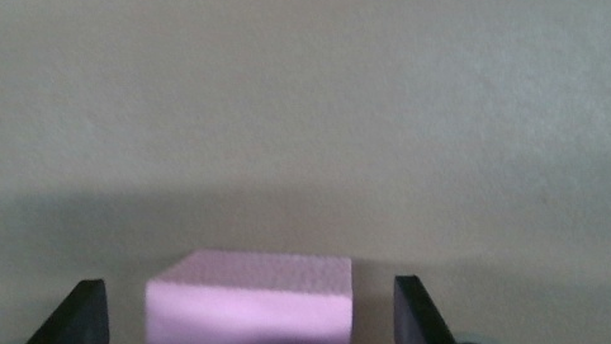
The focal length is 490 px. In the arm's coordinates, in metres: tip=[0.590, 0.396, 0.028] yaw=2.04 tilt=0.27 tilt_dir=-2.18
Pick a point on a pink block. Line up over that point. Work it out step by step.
Pink block: at (247, 331)
Spot straight below the gripper: (252, 283)
Offset right in the image: about 0.005 m
Offset up in the image: about -0.005 m
Image right, in the arm's axes = (cos(yaw), sin(yaw)) = (cos(2.04), sin(2.04)) = (-0.452, 0.892)
Image up, in the arm's axes = (-sin(yaw), cos(yaw)) = (-0.892, -0.452)
Move = offset right * image right + offset up * image up = 0.005 * (-0.452, 0.892) + (-0.005) * (-0.892, -0.452) = (0.002, 0.007) m
New position = tip + move = (0.590, 0.396) + (0.002, 0.007) = (0.592, 0.403) m
Length of the move = sqrt(0.002^2 + 0.007^2) = 0.007 m
Lined up before the move (within 0.02 m)? 0.007 < 0.02, so yes
